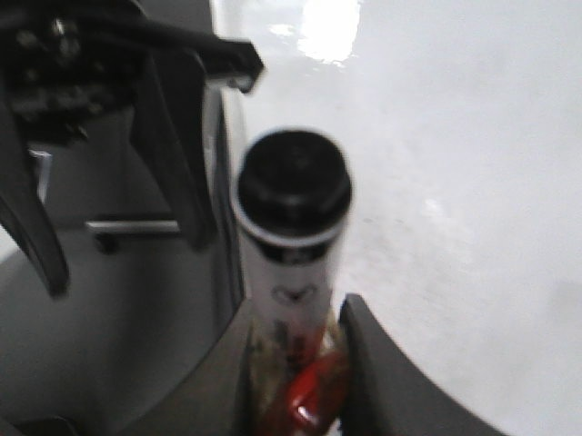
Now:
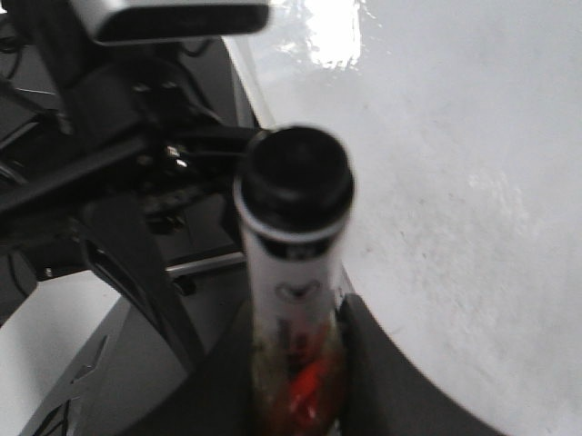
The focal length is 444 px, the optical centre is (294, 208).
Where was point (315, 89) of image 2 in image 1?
[292, 77]
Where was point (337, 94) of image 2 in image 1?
[315, 87]
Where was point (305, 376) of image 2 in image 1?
moved
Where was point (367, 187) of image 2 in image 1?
hidden
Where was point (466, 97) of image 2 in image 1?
[446, 123]
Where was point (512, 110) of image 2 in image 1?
[491, 148]
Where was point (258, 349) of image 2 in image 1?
on the gripper
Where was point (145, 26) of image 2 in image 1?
out of view
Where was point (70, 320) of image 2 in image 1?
out of view
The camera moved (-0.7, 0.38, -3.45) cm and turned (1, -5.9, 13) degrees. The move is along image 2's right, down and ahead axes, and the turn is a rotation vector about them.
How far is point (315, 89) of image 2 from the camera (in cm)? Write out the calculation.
Match in image 1: (292, 77)
Lens distortion: small
With the camera's turn undone = (292, 77) rotated by (-1, 5.9, -13) degrees = (309, 84)
Parallax in x = 309 - 315 = -6 px, too small to triangulate
Depth ≈ 46.6 cm
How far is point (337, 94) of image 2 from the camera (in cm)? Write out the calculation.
Match in image 1: (315, 87)
Lens distortion: small
With the camera's turn undone = (315, 87) rotated by (-1, 5.9, -13) degrees = (334, 88)
Parallax in y = 88 - 94 = -6 px, too small to triangulate
Depth ≈ 43.5 cm
